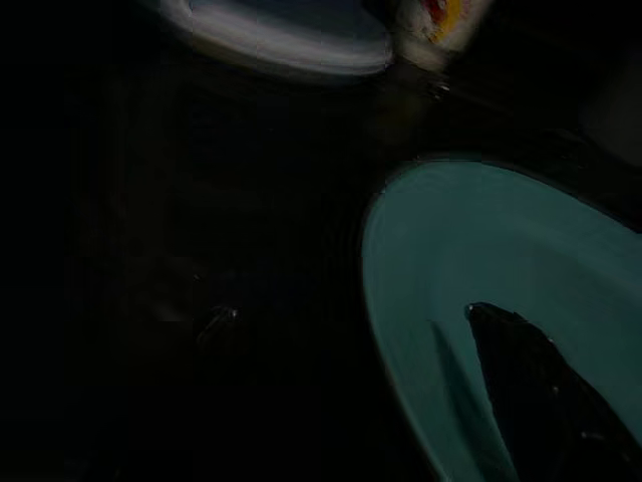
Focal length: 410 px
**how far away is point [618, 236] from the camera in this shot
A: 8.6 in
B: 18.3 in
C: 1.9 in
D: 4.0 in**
A

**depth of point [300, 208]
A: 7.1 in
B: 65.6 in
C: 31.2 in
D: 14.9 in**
A

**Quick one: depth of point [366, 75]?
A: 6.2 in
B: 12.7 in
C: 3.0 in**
B

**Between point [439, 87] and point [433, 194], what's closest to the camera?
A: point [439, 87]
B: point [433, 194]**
B

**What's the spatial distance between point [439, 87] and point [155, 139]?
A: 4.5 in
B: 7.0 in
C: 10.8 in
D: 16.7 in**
C

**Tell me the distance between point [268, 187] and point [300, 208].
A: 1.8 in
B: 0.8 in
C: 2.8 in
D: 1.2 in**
B

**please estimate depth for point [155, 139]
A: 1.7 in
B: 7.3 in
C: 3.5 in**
B

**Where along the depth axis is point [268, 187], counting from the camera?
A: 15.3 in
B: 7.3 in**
B

